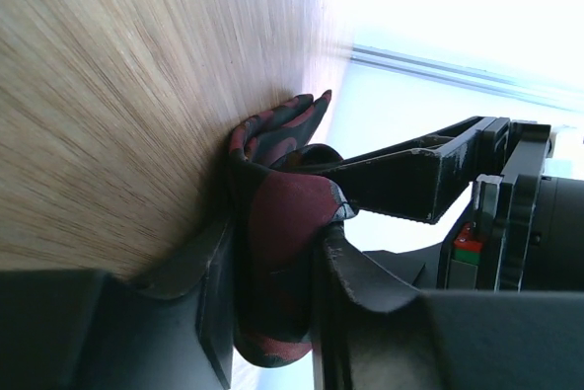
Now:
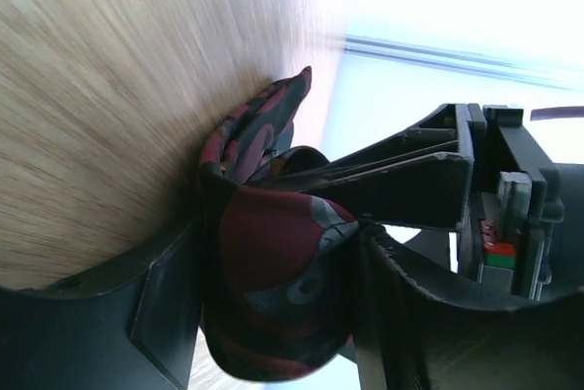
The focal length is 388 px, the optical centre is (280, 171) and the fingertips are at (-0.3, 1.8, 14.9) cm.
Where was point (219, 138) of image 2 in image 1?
[243, 130]
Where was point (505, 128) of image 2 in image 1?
[526, 142]
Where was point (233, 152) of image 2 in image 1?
[253, 147]
